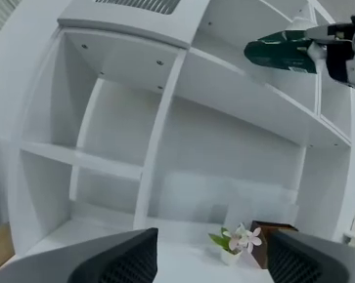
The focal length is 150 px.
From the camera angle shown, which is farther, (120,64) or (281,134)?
(281,134)

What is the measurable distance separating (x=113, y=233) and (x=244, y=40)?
33.34 inches

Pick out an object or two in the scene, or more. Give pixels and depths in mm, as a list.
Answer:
- pack (281, 53): 227 mm

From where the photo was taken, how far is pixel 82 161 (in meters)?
0.245

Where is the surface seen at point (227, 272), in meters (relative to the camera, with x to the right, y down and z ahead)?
(0.124, 0.372, 0.307)

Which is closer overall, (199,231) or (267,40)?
(267,40)

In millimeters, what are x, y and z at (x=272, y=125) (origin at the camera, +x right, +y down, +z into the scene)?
(356, -71, 489)

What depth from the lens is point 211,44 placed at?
54.7 centimetres

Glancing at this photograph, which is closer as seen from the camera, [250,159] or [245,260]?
[245,260]

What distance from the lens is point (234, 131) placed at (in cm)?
57.6

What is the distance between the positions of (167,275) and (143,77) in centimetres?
51.8

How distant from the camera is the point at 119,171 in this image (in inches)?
9.78

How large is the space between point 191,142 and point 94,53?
41.0 centimetres

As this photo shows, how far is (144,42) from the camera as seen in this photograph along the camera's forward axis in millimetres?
267

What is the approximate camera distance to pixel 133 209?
51.6 centimetres

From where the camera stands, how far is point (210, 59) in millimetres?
281

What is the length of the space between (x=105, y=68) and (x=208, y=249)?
2.156ft

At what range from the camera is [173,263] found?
0.330 metres
